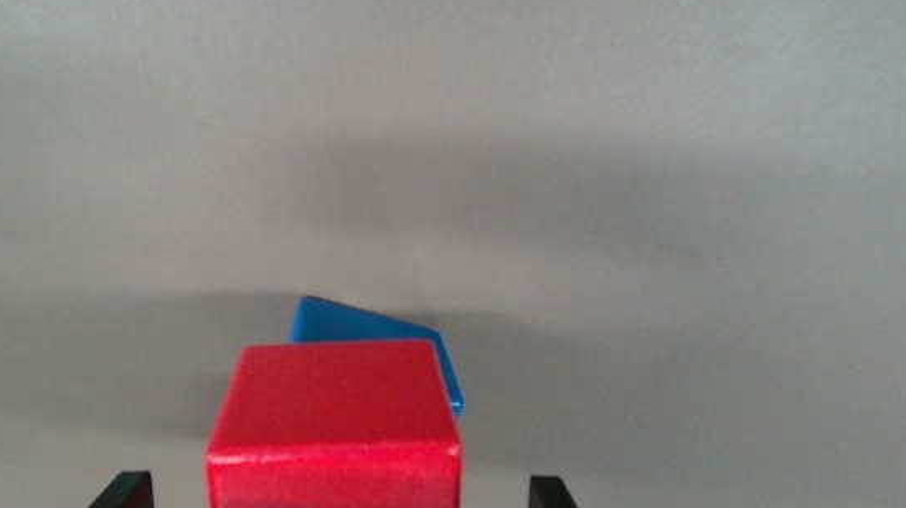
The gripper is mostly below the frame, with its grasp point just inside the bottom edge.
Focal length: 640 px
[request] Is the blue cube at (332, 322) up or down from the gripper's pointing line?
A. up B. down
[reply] A.
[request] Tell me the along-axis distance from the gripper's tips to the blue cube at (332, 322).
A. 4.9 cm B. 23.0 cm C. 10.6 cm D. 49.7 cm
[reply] A.
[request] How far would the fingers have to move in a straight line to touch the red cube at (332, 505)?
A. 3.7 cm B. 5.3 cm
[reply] A.
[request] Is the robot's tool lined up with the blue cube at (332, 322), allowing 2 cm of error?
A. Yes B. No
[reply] B.
